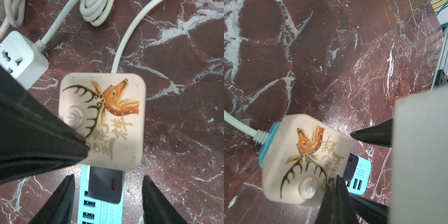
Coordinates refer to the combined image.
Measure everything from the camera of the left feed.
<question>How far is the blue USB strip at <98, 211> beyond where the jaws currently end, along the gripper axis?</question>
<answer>About 0.6 inches.</answer>
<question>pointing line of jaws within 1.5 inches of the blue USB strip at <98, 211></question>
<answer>Nope.</answer>
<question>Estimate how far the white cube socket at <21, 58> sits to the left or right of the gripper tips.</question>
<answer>4.3 inches to the left.</answer>
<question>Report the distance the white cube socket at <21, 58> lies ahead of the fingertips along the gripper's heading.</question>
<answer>About 4.2 inches.</answer>
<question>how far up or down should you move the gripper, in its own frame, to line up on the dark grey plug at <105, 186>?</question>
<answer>0.4 inches down.</answer>
